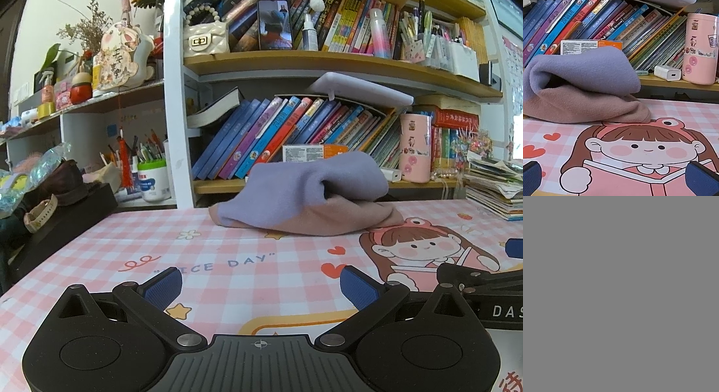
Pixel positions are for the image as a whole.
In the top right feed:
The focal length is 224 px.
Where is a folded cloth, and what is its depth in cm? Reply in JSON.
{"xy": [572, 87], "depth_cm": 34.2}
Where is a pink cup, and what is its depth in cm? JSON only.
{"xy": [701, 48], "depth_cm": 46.1}
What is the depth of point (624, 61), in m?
0.376
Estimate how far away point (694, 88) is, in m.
0.506
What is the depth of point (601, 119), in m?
0.362
